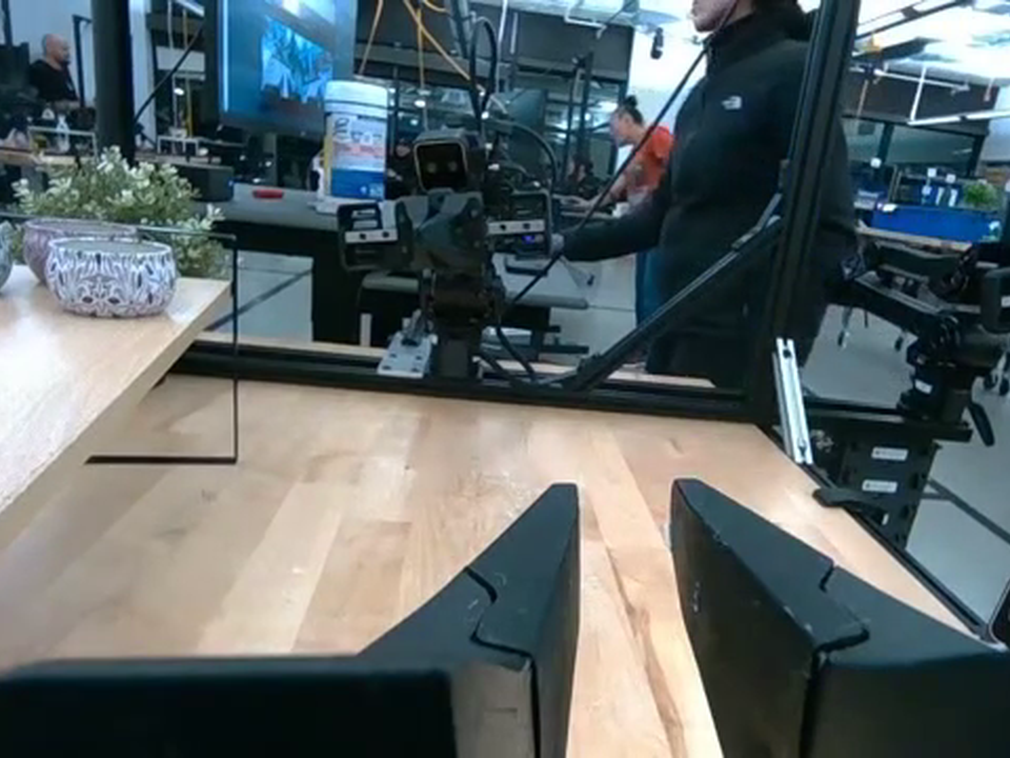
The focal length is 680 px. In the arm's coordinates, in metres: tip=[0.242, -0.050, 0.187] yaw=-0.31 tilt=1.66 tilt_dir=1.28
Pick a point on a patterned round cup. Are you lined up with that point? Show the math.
Patterned round cup: at (110, 274)
Where the gripper would land if it went straight down: below the image
Error right in the image ≈ -0.248 m
Error up in the image ≈ 0.257 m
Image right, in the arm's axes = (cos(yaw), sin(yaw)) = (cos(-0.31), sin(-0.31)) = (0.952, -0.305)
Image up, in the arm's axes = (-sin(yaw), cos(yaw)) = (0.305, 0.952)
Move = error right · image right + error up · image up = -0.248 · (0.952, -0.305) + 0.257 · (0.305, 0.952) = (-0.158, 0.320) m
Target = tip + move = (0.242, -0.050) + (-0.158, 0.320) = (0.084, 0.270) m
Distance to move = √((-0.158)² + 0.320²) = 0.357 m
Lined up (within 0.02 m)? 0.357 ≥ 0.02, so no
